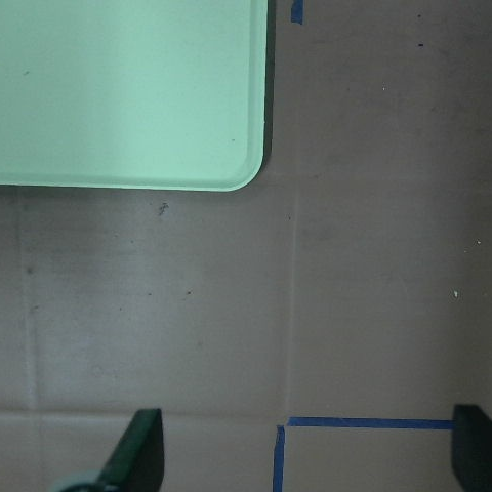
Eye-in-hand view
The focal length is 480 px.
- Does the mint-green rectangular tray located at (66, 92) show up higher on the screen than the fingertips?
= yes
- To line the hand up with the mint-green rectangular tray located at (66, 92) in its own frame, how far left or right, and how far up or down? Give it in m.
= 0.190 left / 0.162 up
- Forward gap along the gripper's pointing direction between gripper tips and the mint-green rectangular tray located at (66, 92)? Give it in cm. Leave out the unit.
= 27.4
